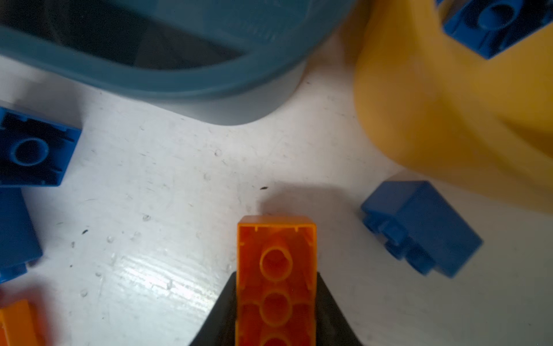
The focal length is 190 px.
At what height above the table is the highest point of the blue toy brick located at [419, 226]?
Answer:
About 3.1 centimeters.
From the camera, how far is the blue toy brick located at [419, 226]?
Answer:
About 7.5 centimeters.
